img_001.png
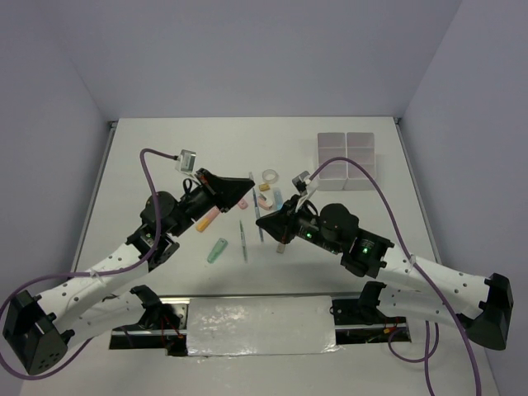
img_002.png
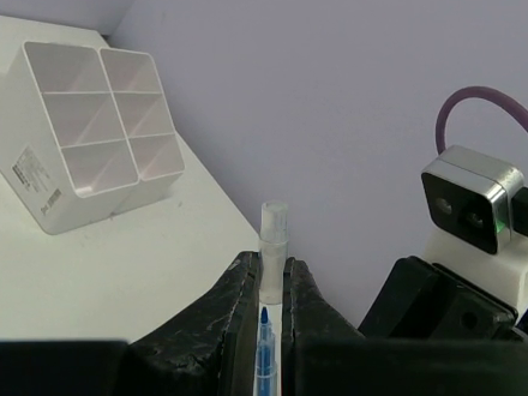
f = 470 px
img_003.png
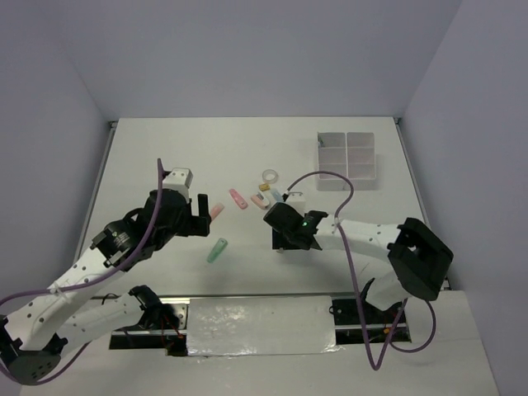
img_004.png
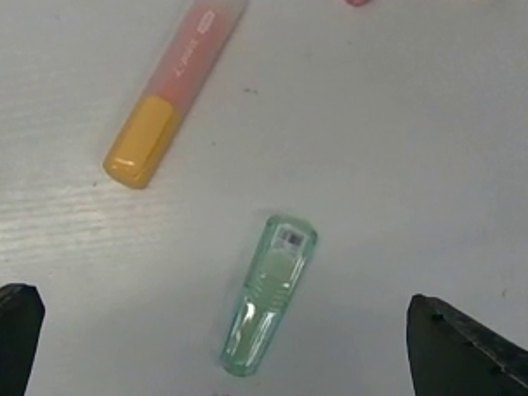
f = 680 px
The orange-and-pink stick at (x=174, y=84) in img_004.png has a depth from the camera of 344 mm.
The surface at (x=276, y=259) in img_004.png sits 346 mm from the camera.
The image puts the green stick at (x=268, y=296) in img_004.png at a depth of 344 mm.
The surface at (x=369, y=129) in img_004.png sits 371 mm from the camera.
